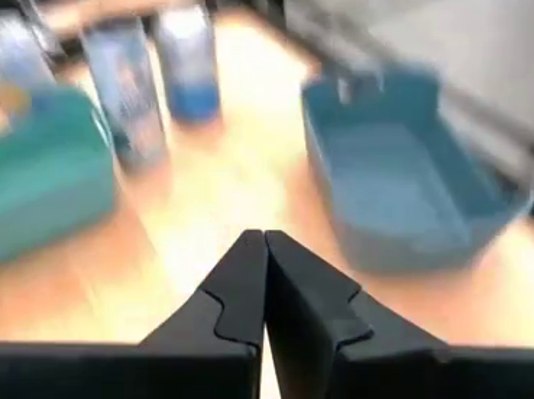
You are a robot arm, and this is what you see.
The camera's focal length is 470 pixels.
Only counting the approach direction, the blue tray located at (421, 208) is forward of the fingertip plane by 29.8 centimeters.
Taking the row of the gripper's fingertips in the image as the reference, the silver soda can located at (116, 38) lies above it.
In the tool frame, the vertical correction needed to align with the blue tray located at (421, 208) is 13.7 centimeters down.
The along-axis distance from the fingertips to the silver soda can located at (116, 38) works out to 32.4 centimeters.
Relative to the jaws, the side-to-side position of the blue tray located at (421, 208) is 17.9 centimeters right.
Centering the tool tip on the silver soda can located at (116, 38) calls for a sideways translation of 10.0 centimeters left.
